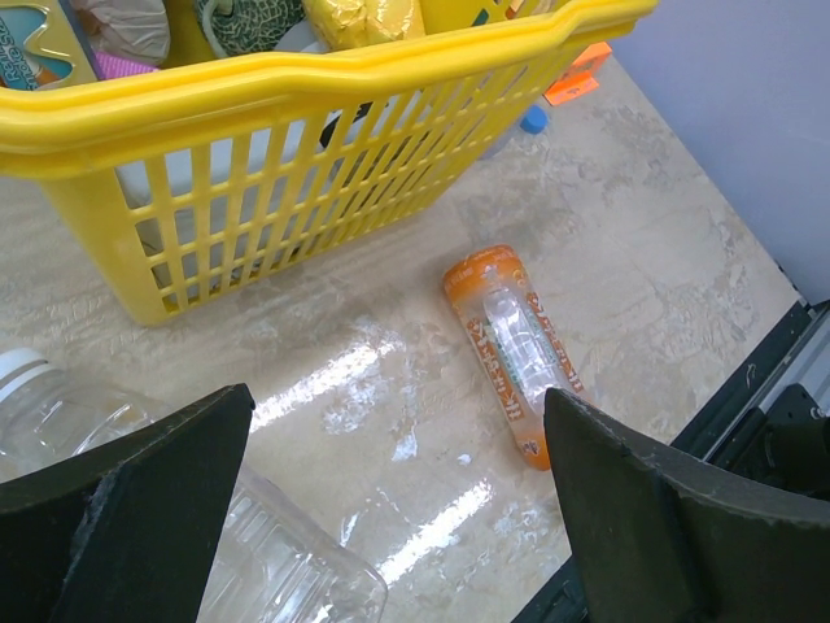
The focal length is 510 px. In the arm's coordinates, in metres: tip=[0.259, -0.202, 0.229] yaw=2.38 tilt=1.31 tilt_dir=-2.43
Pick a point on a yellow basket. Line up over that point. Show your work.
Yellow basket: at (200, 178)
Where the gripper would land: (295, 487)
Error right in the picture ~ -0.069 m
Error up in the picture ~ 0.089 m
Picture right, in the arm's axes = (cos(yaw), sin(yaw)) = (cos(2.38), sin(2.38)) = (-0.724, 0.690)
Picture up, in the arm's axes = (-sin(yaw), cos(yaw)) = (-0.690, -0.724)
Move = error right * picture right + error up * picture up = -0.069 * (-0.724, 0.690) + 0.089 * (-0.690, -0.724) = (-0.011, -0.112) m
Goal = tip + move = (0.259, -0.202) + (-0.011, -0.112) = (0.248, -0.314) m
Length of the move = sqrt((-0.011)**2 + (-0.112)**2) = 0.113 m
Lined up before moving (within 0.02 m)? 0.113 >= 0.02, so no
